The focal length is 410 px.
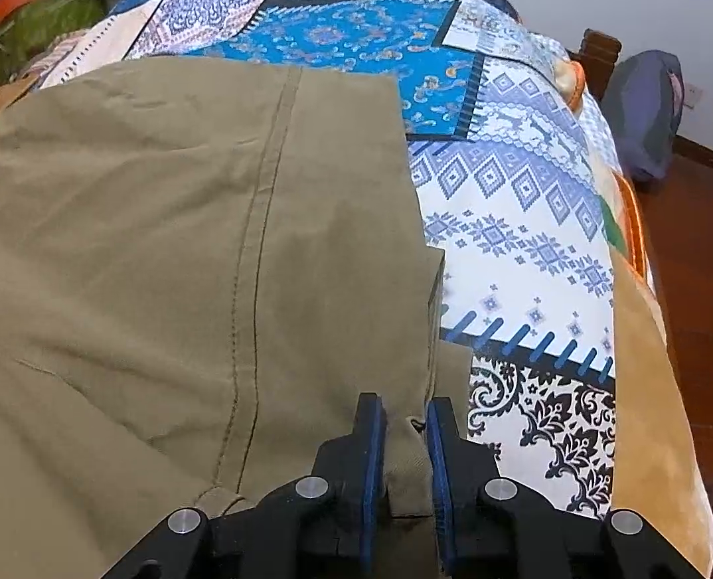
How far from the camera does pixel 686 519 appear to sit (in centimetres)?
12.1

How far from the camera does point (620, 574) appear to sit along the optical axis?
44 mm

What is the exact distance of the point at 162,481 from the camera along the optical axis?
0.324 feet

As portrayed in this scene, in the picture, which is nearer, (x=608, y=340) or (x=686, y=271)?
(x=608, y=340)

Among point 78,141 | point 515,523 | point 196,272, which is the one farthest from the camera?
point 78,141

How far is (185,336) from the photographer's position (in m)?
0.127

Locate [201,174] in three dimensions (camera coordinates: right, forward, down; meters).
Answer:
(-0.069, 0.168, -0.051)

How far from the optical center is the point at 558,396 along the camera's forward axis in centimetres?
13.3

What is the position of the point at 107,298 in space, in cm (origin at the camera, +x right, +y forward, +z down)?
(-9.4, 13.3, 0.2)

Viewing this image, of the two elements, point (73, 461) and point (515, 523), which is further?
point (73, 461)

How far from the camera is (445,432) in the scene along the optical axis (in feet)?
0.298

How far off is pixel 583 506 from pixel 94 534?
159 millimetres

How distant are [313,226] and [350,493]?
9.6cm

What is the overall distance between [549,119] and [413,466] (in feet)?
0.770

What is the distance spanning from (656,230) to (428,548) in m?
1.190

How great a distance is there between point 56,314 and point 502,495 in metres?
0.164

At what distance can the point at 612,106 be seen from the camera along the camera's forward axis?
0.971 meters

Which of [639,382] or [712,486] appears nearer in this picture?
[639,382]

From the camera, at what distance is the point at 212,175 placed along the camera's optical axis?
16.8 cm

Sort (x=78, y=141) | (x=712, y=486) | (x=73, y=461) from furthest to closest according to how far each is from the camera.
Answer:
(x=712, y=486) > (x=78, y=141) > (x=73, y=461)

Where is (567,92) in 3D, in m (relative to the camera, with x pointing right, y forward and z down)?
(0.202, 0.333, -0.200)

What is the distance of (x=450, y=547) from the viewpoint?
61 millimetres

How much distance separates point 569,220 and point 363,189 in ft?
0.334
